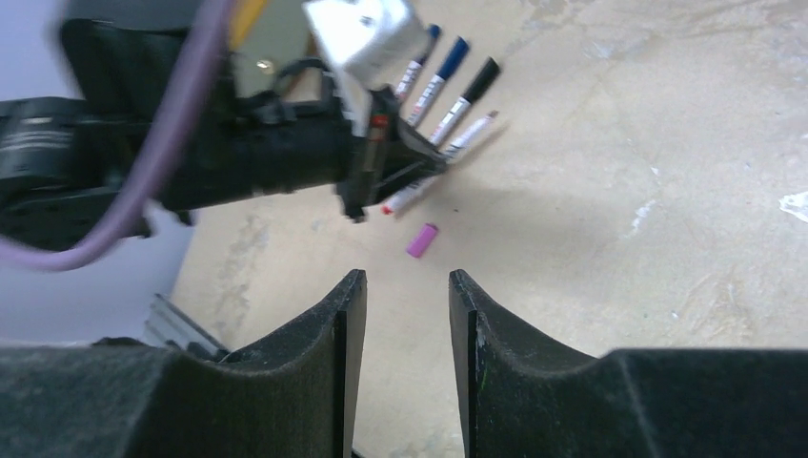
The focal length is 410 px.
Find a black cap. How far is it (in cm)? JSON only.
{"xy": [489, 72], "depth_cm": 35.5}
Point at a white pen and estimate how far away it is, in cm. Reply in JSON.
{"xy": [458, 145], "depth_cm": 36.2}
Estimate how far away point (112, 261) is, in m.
0.654
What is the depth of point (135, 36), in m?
0.169
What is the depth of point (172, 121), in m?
0.174
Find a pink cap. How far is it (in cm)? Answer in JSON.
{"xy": [419, 243], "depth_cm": 35.4}
